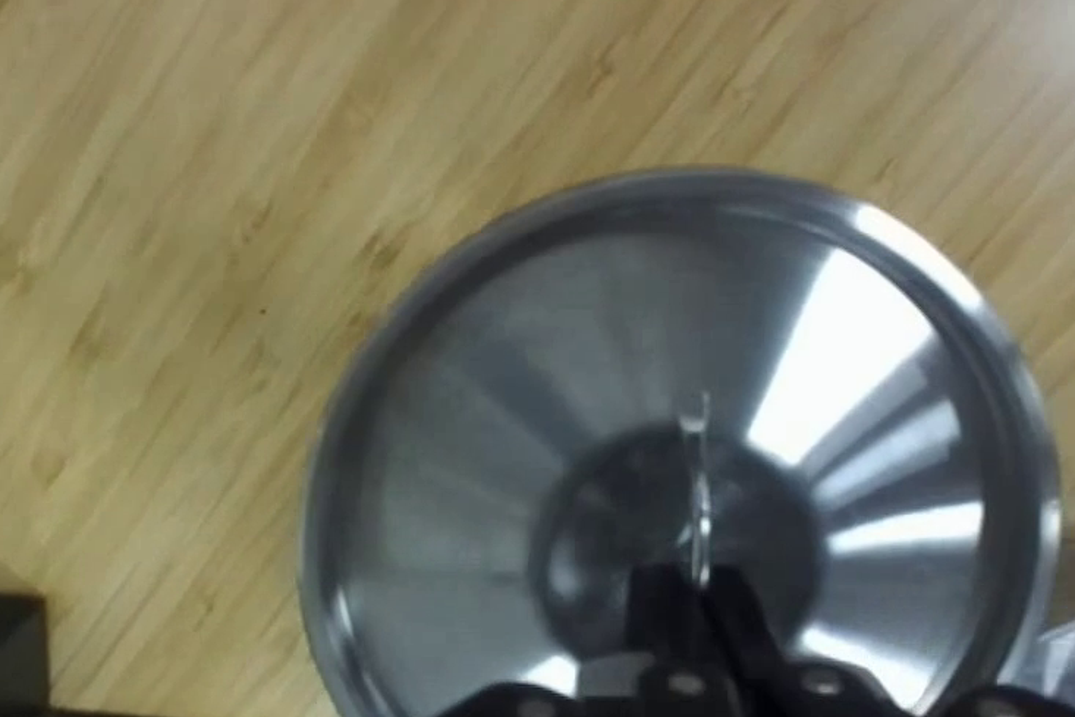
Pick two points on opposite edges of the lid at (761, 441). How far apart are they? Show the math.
Real size ~ 11.7 cm
Edges: (311, 475), (1045, 421)
Size in the image = sqrt((1045 - 311)**2 + (475 - 421)**2) = 736 px
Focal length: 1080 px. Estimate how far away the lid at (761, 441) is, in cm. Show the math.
Depth = focal length * real size / size in the image = 1080 * 11.7 / 736 = 17.2 cm
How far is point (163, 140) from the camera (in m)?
0.267
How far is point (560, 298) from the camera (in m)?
0.170
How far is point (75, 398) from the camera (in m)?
0.288
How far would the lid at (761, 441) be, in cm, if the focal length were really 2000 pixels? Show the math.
Depth = focal length * real size / size in the image = 2000 * 11.7 / 736 = 31.8 cm
